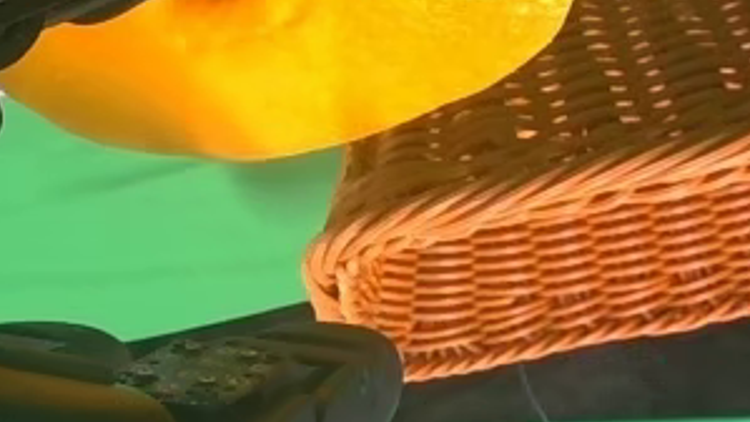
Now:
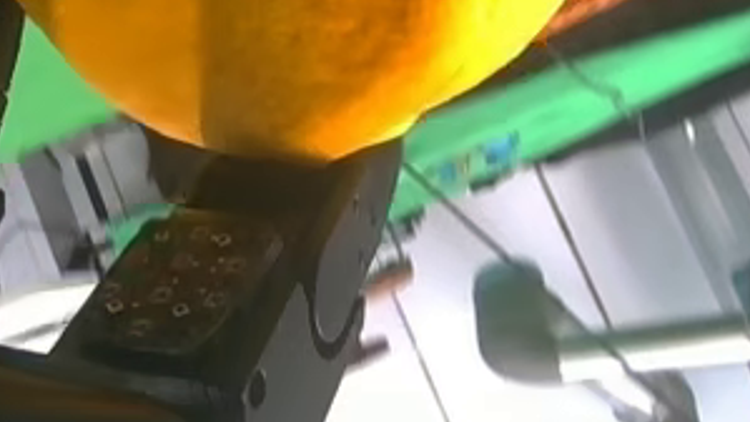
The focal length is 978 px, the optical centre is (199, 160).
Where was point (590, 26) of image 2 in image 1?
[581, 392]
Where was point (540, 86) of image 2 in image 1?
out of view
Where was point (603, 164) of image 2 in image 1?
out of view
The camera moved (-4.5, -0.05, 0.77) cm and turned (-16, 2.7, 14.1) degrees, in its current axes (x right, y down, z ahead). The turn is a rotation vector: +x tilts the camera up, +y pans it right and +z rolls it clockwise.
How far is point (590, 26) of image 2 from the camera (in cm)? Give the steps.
Match in image 1: (581, 392)
Lens distortion: small
Without the rotation = (581, 392) rotated by (16, -2.7, -14.1) degrees = (535, 25)
Shift in x = 535 - 590 = -55 px
Pixels from centre = 535 - 199 = 336 px
Depth = (focal length × move right - pixels from centre × move ahead) / shift = (978 × (-4.5) - 336 × 0.77) / (-55) = (-4401 - 258.72) / (-55) = -4659.72 / (-55) = 84.7 cm
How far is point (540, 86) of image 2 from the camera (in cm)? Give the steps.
Match in image 1: out of view, so can't triangulate
Estimated depth ≈ 84.5 cm
